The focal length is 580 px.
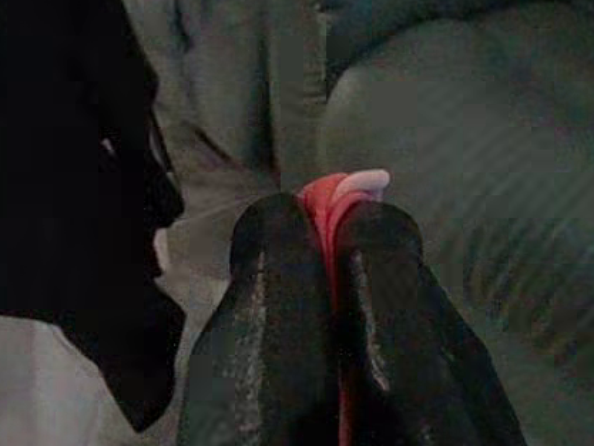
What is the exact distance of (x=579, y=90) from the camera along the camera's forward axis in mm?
687

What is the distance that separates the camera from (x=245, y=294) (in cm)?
6.9

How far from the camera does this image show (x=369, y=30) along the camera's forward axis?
0.673 meters

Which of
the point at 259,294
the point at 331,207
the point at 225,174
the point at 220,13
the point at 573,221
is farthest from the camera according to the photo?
the point at 225,174

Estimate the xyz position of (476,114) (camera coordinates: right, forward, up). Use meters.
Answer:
(0.189, 0.610, 0.114)

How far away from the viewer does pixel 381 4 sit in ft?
2.187

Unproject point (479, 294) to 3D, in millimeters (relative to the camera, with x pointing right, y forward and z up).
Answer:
(190, 613, -75)

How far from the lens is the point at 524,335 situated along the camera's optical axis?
59.5 cm

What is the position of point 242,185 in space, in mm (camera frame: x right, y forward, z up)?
(-104, 1093, 69)

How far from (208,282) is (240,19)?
0.415 m

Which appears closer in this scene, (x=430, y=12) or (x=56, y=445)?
(x=56, y=445)

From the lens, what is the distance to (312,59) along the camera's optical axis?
721 mm

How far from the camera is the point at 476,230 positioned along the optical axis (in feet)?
1.913

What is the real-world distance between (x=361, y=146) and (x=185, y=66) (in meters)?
0.483

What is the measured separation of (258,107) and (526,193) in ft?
1.662

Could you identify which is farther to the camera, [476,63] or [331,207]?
[476,63]

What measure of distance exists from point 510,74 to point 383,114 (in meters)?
0.167

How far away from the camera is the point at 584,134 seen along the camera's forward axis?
1.950 feet

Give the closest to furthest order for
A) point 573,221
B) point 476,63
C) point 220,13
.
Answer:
1. point 573,221
2. point 476,63
3. point 220,13

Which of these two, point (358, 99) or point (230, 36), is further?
point (230, 36)

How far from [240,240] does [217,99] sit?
951 mm

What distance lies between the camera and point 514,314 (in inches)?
23.07

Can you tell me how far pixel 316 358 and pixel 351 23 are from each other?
0.648 meters
